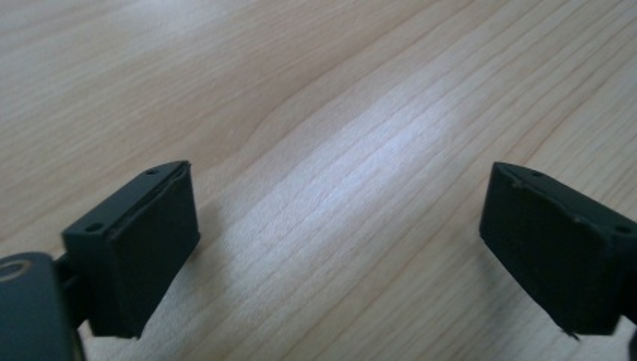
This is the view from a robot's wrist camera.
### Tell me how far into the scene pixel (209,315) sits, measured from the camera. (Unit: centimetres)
Roughly 9.4 centimetres from the viewpoint.

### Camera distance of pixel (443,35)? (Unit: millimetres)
Close to 139 millimetres.

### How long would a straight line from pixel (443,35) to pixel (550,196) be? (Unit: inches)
It comes to 3.8 inches.

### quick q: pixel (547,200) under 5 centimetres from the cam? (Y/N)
N.

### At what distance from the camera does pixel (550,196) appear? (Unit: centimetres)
Estimated at 7.0 centimetres.

